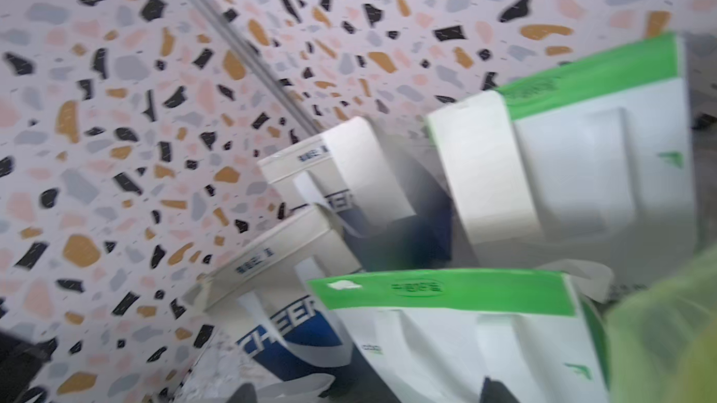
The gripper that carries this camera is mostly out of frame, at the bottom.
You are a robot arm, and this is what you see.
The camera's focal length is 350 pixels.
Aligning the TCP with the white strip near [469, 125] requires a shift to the right.
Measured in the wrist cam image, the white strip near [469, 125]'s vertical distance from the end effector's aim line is 0.2 centimetres up.
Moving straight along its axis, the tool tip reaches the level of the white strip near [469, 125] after 26.1 centimetres.
